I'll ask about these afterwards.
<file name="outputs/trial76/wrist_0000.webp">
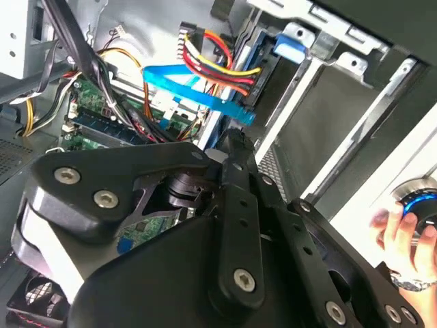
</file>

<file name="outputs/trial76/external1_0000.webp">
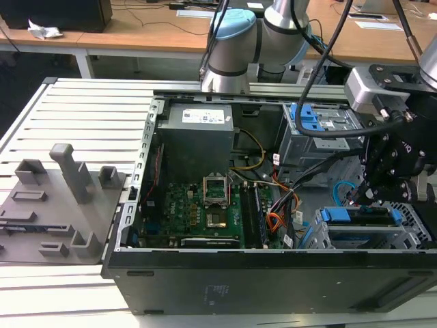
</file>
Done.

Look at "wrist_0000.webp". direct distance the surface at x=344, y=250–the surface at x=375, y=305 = 22 mm
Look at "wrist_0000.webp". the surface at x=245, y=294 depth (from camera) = 60 mm
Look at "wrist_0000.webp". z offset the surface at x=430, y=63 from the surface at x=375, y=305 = 57 mm
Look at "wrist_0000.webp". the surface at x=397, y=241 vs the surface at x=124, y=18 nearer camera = the surface at x=124, y=18
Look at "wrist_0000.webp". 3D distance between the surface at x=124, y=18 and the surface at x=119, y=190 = 271 mm
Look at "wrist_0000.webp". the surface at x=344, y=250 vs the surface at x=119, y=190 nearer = the surface at x=119, y=190
